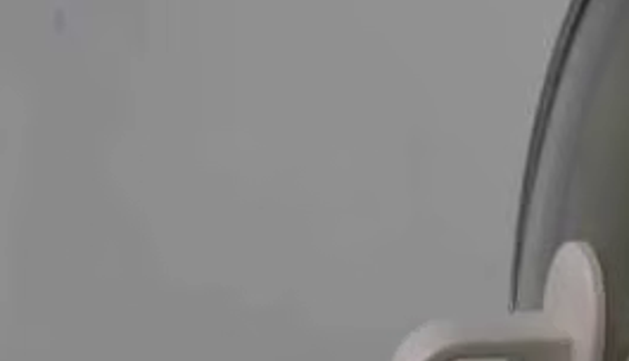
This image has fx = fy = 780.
Camera-to-spot at pixel (x=8, y=41) range in cm?
48.7

Say whether the spot at pixel (x=561, y=110) is located less than 13 cm from the camera that shot this.
No.

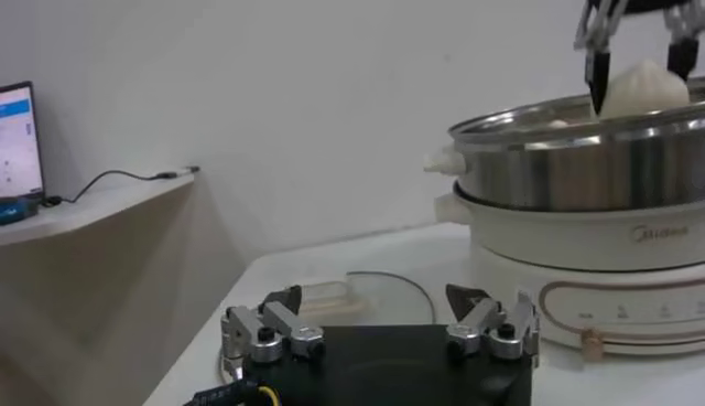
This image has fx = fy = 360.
Camera-to-spot at pixel (x=183, y=193) range in cm?
78.7

Say whether the spot at pixel (x=573, y=294) is located less than 22 cm from the camera that shot this.
No.

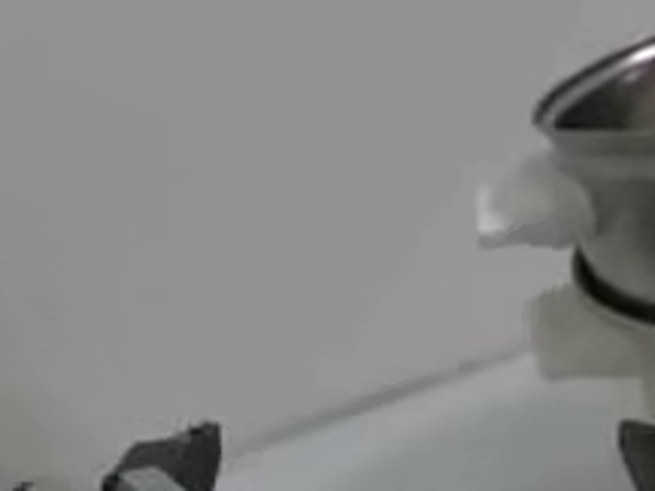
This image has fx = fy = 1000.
Camera-to-spot at pixel (x=426, y=4) range in cm?
69.4

Say whether the spot at pixel (x=559, y=189) is located less than 19 cm from the camera that shot this.
No.

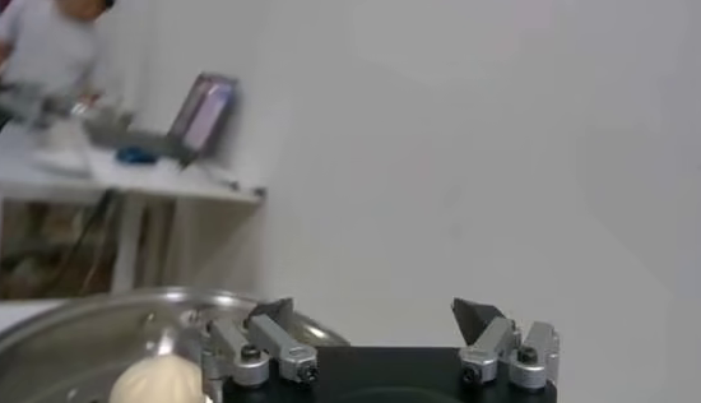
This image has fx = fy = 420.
Camera-to-spot at pixel (x=585, y=239) range in cm?
40.3

Say whether the spot at pixel (x=445, y=339) is located less than 100 cm from the camera that shot this.
Yes.

